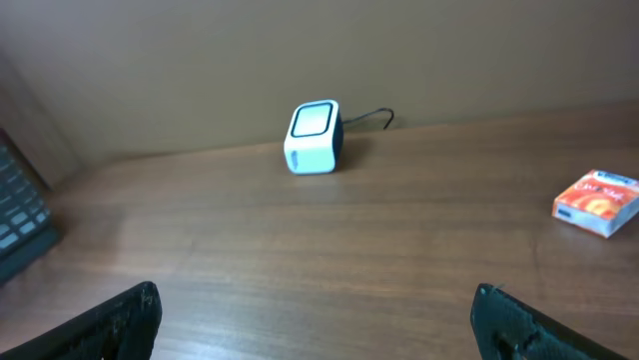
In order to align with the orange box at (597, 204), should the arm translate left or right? right
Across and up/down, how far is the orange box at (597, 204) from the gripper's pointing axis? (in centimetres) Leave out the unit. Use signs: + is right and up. 27.9, -8.4
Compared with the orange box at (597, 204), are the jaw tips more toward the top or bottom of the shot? bottom
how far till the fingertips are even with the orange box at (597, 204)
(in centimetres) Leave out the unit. 21.1
